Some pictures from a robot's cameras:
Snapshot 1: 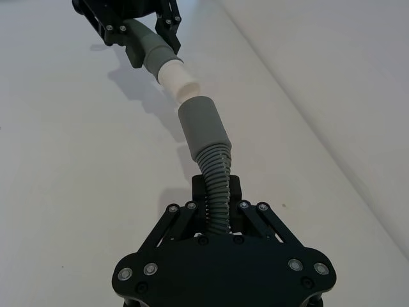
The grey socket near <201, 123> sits 17.2 cm from the camera.
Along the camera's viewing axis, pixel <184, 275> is 10.1 cm out.
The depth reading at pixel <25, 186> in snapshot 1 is 23.3 cm.
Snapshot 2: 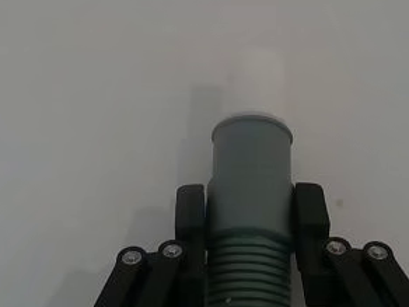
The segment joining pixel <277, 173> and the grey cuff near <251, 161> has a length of 0.8 cm.
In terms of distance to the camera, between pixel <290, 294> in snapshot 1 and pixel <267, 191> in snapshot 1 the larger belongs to pixel <267, 191> in snapshot 1.
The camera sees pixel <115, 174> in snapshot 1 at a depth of 26.8 cm.
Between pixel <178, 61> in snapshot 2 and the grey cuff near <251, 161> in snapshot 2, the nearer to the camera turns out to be the grey cuff near <251, 161> in snapshot 2.
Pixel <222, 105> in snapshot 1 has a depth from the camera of 43.1 cm.
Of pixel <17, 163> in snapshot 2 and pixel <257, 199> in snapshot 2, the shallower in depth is pixel <257, 199> in snapshot 2.
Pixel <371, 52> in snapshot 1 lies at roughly 41.2 cm from the camera.
